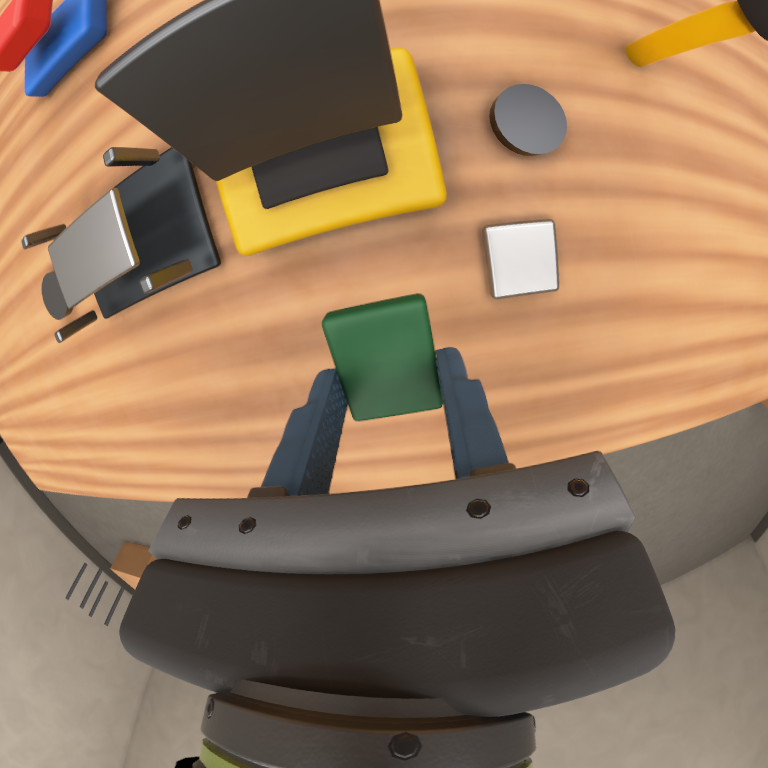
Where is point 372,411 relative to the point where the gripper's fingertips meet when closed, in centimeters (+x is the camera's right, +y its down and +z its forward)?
(-0.8, 1.7, 0.3)

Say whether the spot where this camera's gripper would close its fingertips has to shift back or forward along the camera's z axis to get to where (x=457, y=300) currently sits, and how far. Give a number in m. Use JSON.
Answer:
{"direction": "forward", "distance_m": 0.083}

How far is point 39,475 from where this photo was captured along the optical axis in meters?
0.45

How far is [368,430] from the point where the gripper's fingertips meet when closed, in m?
0.16

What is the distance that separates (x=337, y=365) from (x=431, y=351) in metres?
0.04

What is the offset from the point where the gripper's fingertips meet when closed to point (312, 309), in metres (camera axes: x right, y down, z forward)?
(-0.057, -0.053, 0.092)

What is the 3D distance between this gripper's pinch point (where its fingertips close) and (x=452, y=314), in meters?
0.11

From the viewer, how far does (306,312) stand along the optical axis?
248mm

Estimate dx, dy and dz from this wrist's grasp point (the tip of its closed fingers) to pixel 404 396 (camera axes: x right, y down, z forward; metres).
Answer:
(0.007, 0.009, -0.002)

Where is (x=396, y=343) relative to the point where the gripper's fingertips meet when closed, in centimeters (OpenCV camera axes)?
(0.2, -1.3, -1.6)

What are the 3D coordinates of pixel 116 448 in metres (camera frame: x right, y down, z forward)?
(-0.371, 0.090, 0.353)

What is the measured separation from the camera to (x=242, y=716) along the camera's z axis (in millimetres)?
26

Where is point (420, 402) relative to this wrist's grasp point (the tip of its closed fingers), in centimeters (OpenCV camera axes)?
(1.4, 1.2, -0.1)

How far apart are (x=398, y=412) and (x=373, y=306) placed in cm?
5.2

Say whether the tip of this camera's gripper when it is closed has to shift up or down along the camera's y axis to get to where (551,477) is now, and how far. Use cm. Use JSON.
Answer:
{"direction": "down", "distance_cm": 2.2}

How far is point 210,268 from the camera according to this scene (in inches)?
8.82

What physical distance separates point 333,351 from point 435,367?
4.5 centimetres

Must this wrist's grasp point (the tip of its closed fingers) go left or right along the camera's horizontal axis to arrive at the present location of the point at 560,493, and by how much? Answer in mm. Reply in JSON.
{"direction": "right", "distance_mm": 32}

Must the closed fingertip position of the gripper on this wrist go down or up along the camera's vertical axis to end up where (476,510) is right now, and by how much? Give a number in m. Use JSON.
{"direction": "down", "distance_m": 0.027}

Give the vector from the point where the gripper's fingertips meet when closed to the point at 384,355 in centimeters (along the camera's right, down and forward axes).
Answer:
(-0.3, -0.9, -1.3)
